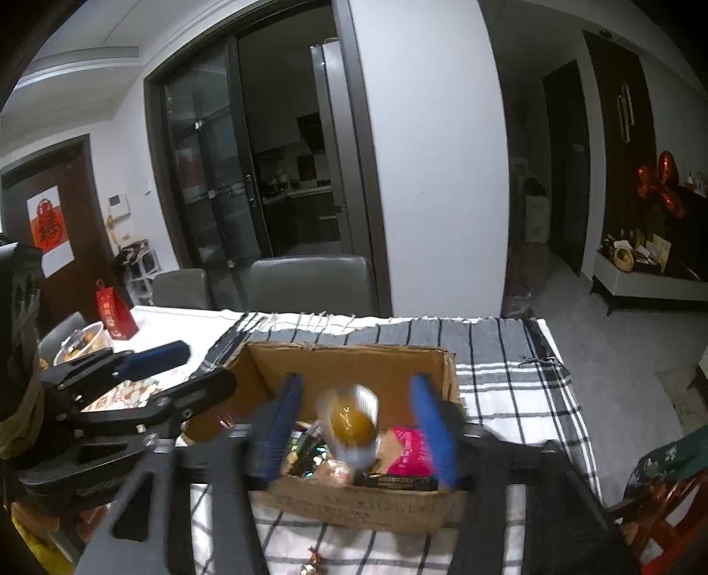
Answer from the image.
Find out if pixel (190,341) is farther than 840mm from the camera no
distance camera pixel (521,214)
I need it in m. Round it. 2.70m
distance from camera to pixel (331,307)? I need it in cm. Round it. 66cm
